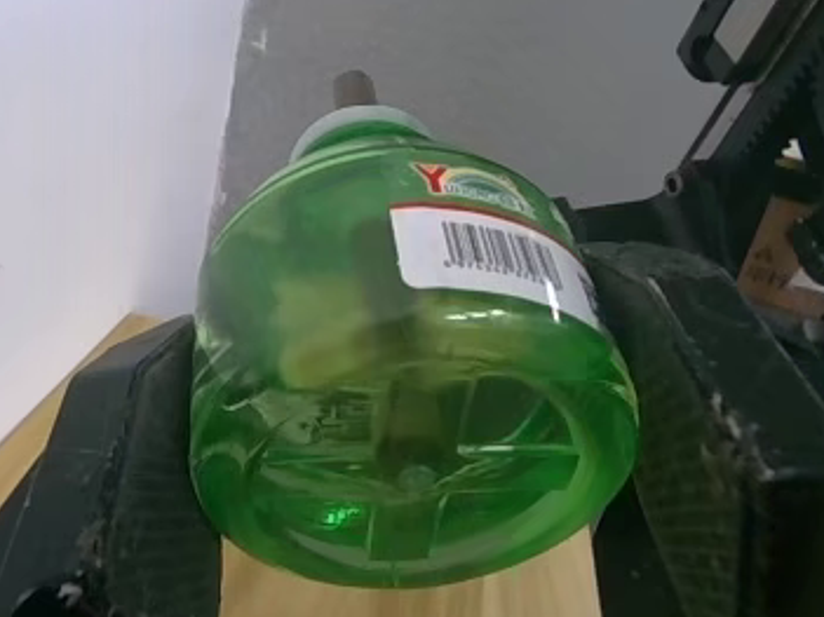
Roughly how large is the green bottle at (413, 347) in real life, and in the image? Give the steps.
Physical span: about 5.1 cm
Edges: (413, 120), (413, 585)
Span in pixels = 585 - 120 = 465 px
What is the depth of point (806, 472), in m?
0.06
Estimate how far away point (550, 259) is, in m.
0.09
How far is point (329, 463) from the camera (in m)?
0.09
